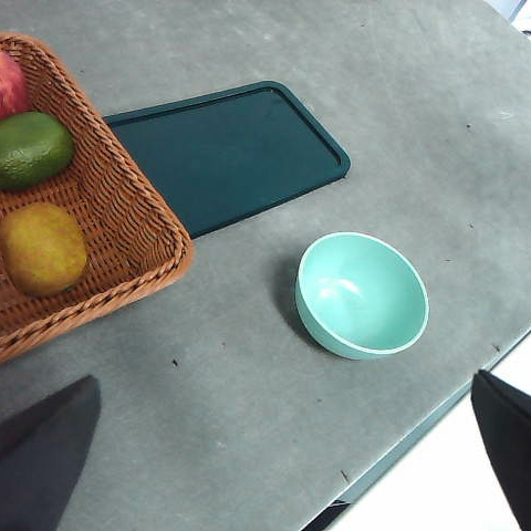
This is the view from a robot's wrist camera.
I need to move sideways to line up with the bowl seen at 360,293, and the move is 6.8 centimetres to the right.
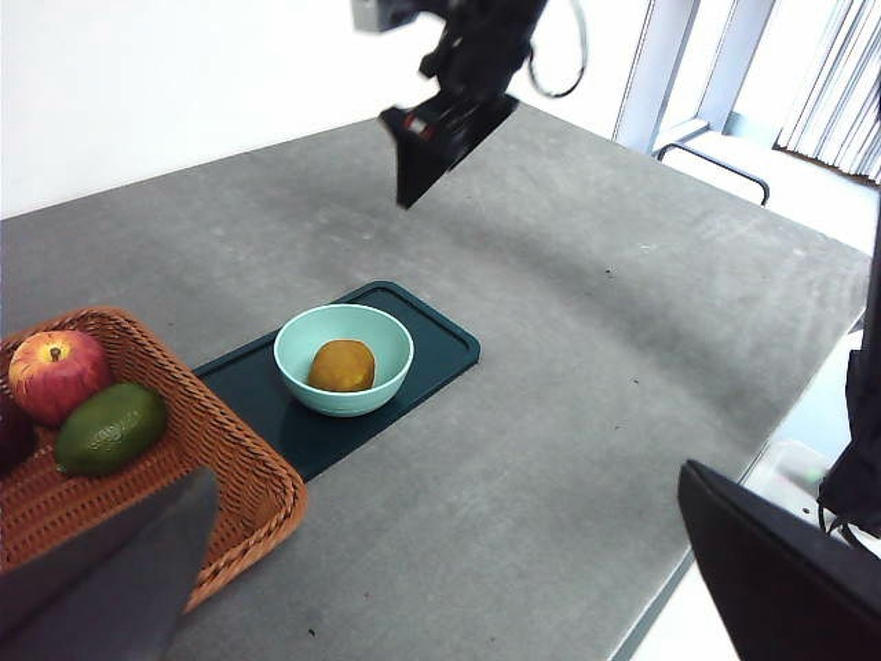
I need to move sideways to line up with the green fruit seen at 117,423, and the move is 24.5 centimetres to the left.
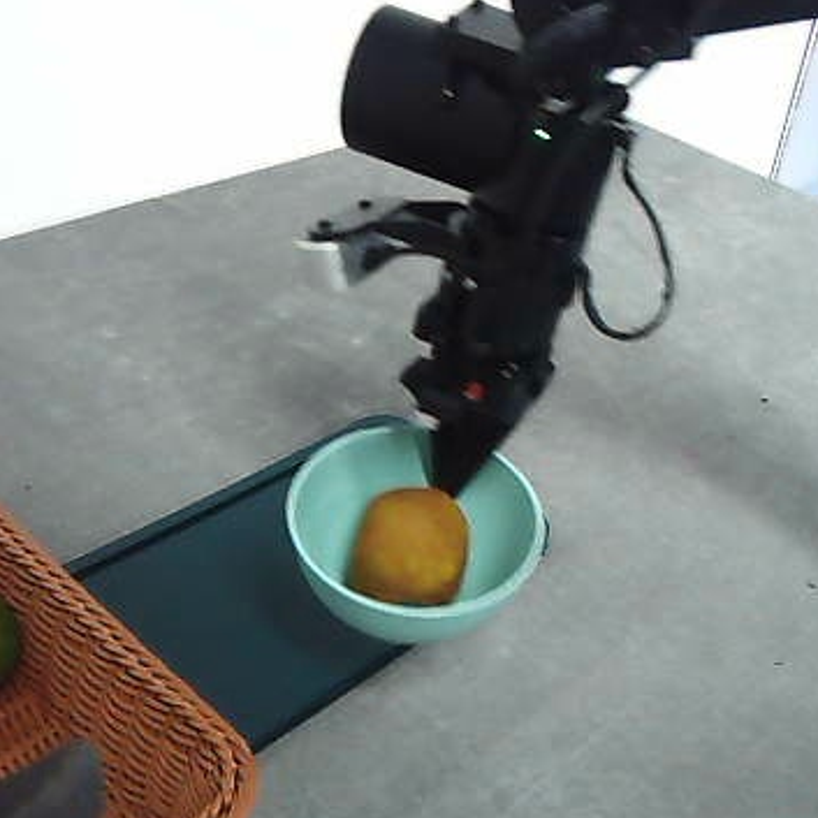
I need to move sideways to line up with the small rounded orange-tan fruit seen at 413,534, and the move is 4.3 centimetres to the left.
